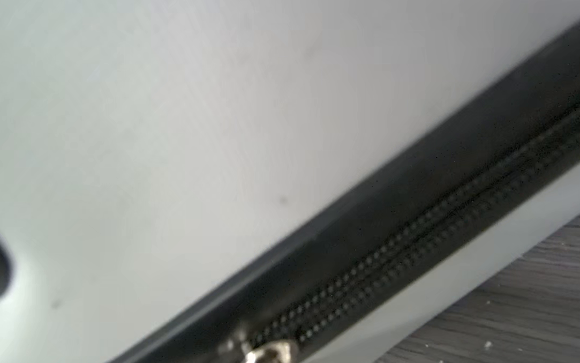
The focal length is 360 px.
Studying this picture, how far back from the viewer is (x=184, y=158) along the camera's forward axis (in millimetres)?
49

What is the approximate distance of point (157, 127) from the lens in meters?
0.047

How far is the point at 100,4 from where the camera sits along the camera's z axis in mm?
42

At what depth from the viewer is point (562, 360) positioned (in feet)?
0.462

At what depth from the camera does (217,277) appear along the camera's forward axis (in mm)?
59

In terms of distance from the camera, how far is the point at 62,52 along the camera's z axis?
0.042m

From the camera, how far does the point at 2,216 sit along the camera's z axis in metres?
0.047

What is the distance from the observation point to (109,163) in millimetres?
47

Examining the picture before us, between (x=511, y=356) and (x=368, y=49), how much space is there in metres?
0.153

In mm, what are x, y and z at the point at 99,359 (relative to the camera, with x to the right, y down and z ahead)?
(-33, 29, 61)

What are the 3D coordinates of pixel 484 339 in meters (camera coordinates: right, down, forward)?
(0.085, 0.065, 0.155)

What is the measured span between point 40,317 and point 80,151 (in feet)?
0.090

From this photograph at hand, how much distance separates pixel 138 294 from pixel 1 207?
22 millimetres

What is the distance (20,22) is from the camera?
0.041m

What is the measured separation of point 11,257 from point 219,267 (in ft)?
0.095

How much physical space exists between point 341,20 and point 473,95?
25 millimetres

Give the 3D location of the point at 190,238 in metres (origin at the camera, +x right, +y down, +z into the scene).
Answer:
(-0.015, 0.008, 0.055)
